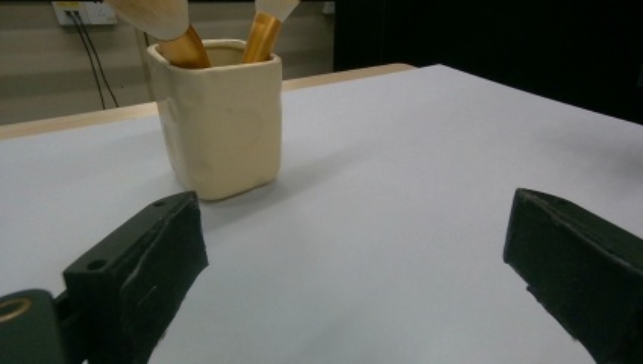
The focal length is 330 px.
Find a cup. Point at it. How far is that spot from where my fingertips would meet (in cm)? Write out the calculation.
Where the fingertips would meet: pixel (350, 203), depth ≈ 11.4 cm
Cup: pixel (220, 100), depth ≈ 22.2 cm
Forward = object depth − fingertip depth = 22.2 − 11.4 = 10.8 cm
Right of the fingertips ≈ -7.8 cm
Down from the fingertips ≈ -6.2 cm
Straight-line distance = √(forward² + right² + down²) = √(10.8² + (-7.8)² + (-6.2)²) = 14.7 cm
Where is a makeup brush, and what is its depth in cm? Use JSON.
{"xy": [266, 35], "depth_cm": 24.1}
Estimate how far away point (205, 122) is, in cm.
22.4
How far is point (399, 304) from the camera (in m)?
0.202
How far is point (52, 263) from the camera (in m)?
0.208
